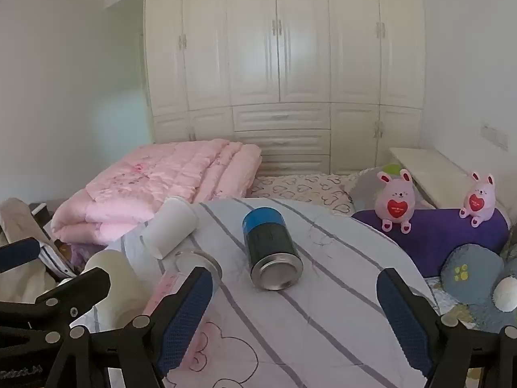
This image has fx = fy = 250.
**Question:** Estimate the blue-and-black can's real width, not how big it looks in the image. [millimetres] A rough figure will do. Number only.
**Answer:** 58

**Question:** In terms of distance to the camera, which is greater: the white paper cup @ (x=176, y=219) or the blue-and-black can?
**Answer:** white paper cup

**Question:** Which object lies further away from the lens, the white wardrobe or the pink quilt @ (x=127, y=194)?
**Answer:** white wardrobe

